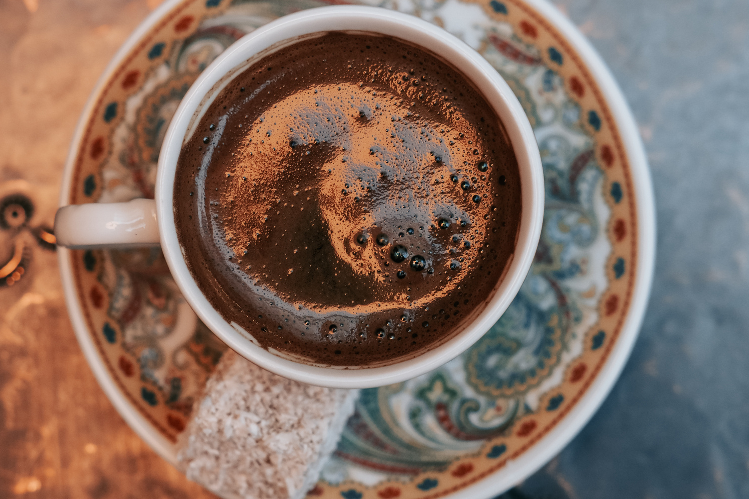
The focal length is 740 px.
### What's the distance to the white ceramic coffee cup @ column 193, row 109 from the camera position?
128 millimetres

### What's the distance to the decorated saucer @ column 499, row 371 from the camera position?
153 millimetres

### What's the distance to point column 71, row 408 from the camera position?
181 millimetres

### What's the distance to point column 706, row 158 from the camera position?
180 millimetres

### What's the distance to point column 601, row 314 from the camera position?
146 millimetres

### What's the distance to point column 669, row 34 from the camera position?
181 millimetres

